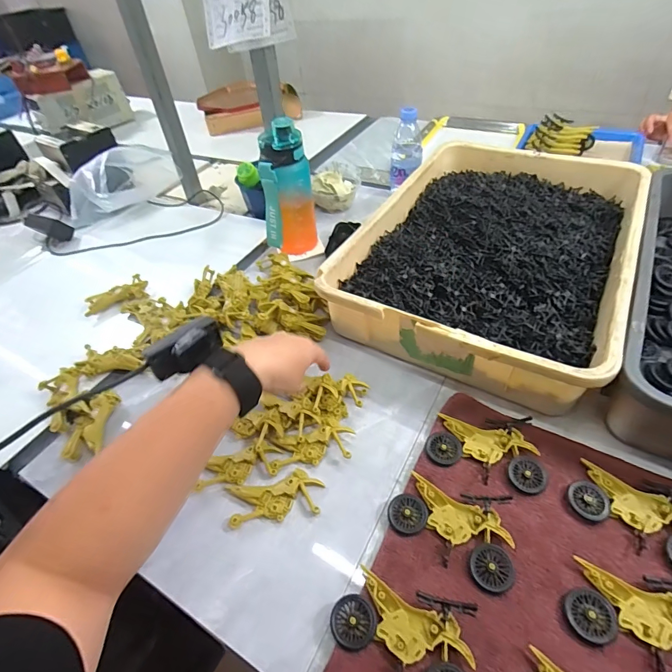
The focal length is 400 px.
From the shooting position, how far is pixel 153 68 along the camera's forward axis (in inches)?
29.28

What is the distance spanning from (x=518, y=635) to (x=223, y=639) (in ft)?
0.820

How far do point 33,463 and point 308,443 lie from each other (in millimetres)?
338

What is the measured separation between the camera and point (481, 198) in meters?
0.673

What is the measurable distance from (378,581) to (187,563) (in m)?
0.186

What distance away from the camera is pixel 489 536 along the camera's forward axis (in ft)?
1.227

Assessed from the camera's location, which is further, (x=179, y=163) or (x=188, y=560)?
(x=179, y=163)

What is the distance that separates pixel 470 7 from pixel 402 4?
1.325ft

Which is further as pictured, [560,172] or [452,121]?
[452,121]

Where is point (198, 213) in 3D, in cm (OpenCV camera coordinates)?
(-30.5, -27.2, 87.5)

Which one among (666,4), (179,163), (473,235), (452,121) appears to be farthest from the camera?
(666,4)

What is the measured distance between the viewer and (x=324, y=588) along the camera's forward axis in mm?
364

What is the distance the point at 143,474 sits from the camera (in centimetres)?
28.9

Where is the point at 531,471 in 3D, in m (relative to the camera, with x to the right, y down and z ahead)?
(0.201, 0.139, 0.407)

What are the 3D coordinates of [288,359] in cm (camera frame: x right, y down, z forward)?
(-4.5, 2.3, 37.7)

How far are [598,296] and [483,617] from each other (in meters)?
0.421

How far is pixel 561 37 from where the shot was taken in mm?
1930

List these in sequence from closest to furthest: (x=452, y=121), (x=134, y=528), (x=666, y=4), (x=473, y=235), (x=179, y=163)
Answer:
(x=134, y=528), (x=473, y=235), (x=179, y=163), (x=452, y=121), (x=666, y=4)

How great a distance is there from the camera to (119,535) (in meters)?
0.284

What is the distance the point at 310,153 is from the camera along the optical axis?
1044 millimetres

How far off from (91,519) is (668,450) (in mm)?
513

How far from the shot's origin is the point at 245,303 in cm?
60.0
